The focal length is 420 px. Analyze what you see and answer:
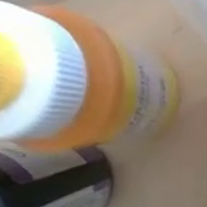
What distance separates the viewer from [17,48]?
0.086m

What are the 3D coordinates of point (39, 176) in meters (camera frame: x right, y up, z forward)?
(-0.018, -0.022, 0.135)

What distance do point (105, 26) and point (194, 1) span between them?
0.039 m

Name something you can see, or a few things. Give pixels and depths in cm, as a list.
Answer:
- yellow-capped bottle [17,65]: 8.5 cm

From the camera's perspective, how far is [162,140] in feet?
0.579

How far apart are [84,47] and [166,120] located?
78mm

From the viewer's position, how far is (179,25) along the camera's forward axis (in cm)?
17.4

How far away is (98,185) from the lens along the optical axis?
0.169 m

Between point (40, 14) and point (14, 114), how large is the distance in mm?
23

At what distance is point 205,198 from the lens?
169 mm

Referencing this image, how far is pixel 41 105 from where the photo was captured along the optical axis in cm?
8.8

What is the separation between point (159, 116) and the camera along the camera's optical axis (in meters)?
0.153

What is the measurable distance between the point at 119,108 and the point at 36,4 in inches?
3.92

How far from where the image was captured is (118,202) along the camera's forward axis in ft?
0.600

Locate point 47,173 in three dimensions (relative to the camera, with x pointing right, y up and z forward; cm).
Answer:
(-1.7, -2.2, 14.0)
